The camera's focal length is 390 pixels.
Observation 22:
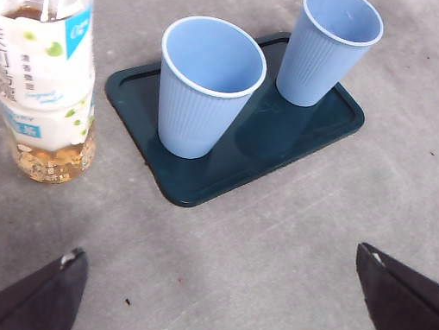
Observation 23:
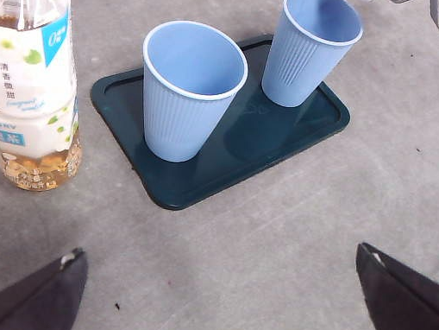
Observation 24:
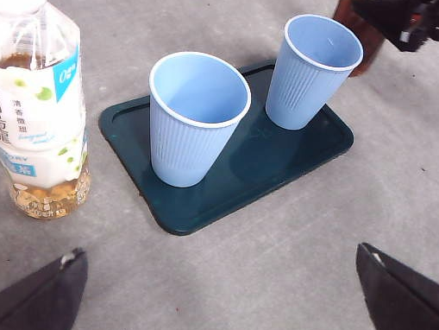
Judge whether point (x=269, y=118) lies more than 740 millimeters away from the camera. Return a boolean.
False
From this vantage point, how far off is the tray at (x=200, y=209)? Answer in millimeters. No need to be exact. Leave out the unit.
375
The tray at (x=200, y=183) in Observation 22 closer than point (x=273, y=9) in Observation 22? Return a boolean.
True
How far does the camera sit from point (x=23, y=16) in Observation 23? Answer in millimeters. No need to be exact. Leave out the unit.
202
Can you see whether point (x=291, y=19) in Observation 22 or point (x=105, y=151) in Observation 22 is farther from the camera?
point (x=291, y=19) in Observation 22
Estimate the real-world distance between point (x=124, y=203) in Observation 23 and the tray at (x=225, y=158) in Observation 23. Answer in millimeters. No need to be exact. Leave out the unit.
110
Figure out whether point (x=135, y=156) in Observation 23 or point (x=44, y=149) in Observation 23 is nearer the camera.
point (x=44, y=149) in Observation 23
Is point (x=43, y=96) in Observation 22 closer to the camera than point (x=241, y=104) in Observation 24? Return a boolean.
True
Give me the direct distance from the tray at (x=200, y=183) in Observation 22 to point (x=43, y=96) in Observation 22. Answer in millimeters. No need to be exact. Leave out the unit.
166
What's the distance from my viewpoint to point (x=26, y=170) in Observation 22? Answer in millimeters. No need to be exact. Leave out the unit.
314
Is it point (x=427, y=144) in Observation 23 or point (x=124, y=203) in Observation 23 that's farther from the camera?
point (x=427, y=144) in Observation 23
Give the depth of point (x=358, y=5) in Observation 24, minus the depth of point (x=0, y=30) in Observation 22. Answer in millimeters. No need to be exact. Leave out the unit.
241
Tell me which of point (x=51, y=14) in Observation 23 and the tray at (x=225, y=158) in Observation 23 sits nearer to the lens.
point (x=51, y=14) in Observation 23
